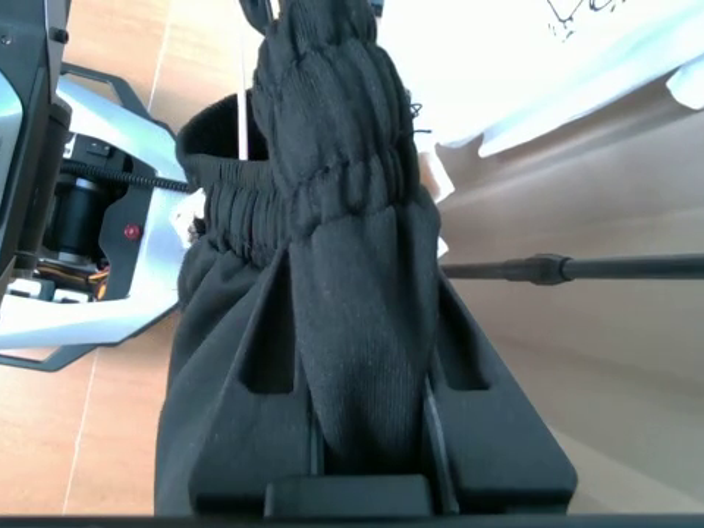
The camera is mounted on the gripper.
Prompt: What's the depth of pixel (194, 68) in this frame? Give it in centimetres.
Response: 119.7 centimetres, roughly.

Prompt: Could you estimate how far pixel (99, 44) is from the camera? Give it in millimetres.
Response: Its depth is about 1129 millimetres.

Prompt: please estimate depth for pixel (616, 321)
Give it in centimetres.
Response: Looks like 72.6 centimetres.

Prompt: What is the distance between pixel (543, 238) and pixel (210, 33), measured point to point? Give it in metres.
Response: 0.967 metres

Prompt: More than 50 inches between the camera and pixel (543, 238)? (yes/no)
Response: No.

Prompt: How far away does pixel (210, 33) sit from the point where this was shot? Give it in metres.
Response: About 1.208 metres.

